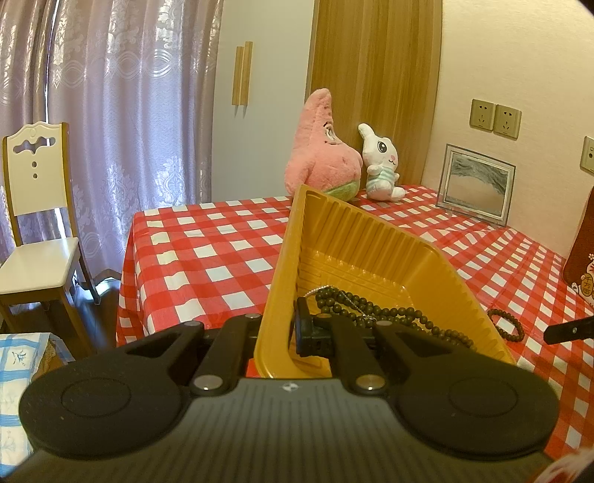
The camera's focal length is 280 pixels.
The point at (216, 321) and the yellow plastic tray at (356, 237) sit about 0.187 metres from each other.
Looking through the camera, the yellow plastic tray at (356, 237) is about 0.328 metres away.
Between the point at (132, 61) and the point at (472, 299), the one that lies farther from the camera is the point at (132, 61).
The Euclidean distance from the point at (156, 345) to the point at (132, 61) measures 1.327 metres.
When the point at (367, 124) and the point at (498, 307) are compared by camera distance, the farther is the point at (367, 124).
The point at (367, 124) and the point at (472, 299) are 0.537 metres apart.
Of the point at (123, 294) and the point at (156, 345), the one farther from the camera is the point at (123, 294).
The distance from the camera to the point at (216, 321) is 0.248 metres.
